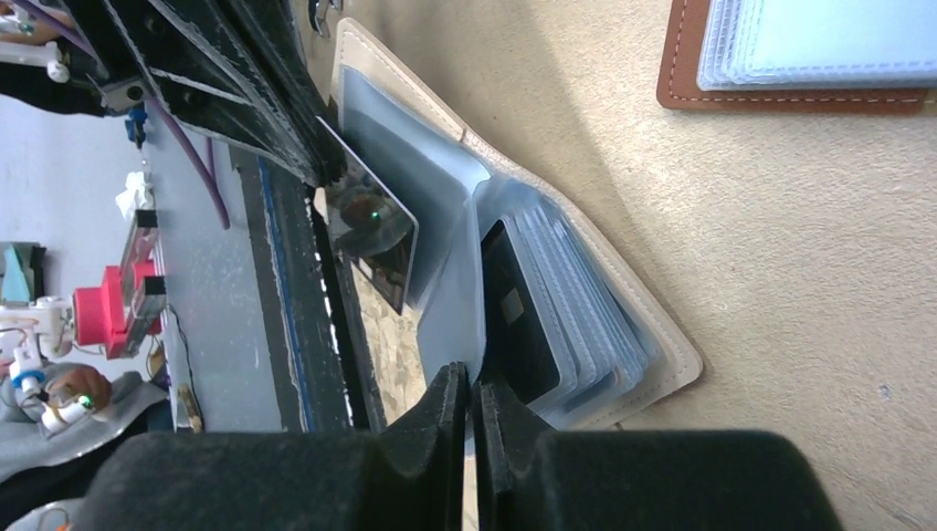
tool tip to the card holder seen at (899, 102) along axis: 1.4 centimetres
